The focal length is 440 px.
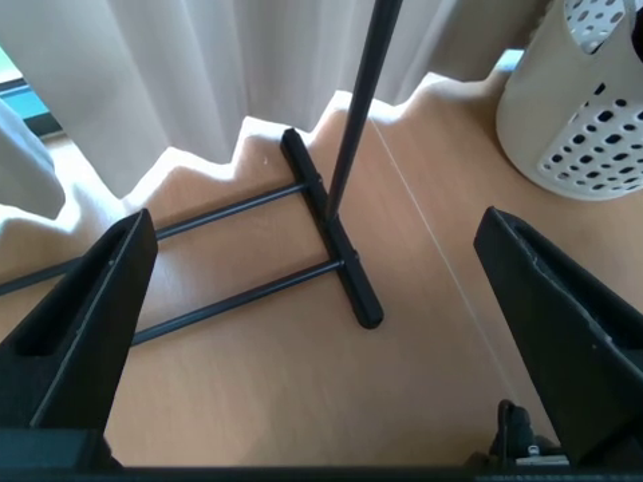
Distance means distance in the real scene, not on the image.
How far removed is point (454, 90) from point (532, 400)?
0.630 meters

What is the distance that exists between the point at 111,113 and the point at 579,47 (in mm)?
673

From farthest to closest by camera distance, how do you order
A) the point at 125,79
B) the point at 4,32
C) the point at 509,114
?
the point at 509,114 → the point at 125,79 → the point at 4,32

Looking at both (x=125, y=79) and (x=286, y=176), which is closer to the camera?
(x=125, y=79)

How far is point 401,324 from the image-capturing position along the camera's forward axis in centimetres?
76.7

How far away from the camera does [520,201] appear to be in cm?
88.0

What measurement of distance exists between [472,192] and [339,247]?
11.79 inches

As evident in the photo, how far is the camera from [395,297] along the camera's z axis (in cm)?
78.3

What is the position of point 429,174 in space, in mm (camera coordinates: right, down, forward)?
(210, -131, 884)

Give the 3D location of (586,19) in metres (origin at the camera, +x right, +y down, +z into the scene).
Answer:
(0.368, -0.310, 0.640)

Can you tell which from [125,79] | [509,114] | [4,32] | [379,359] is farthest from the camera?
[509,114]

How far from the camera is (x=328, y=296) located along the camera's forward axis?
2.533 feet

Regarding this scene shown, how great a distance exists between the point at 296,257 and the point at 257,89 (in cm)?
30.6

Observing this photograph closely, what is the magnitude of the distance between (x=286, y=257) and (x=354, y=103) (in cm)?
36.4

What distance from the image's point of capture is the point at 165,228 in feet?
2.528

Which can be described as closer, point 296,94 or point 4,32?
point 4,32

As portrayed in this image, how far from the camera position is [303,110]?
0.796m

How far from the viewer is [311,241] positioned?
80.5cm

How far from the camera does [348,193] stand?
85.1 cm

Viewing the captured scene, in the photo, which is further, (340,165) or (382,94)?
(382,94)

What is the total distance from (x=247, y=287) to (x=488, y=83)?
68.3cm

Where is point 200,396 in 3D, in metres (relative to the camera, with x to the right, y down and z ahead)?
(-0.195, 0.250, 0.690)

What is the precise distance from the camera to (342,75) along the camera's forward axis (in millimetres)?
857
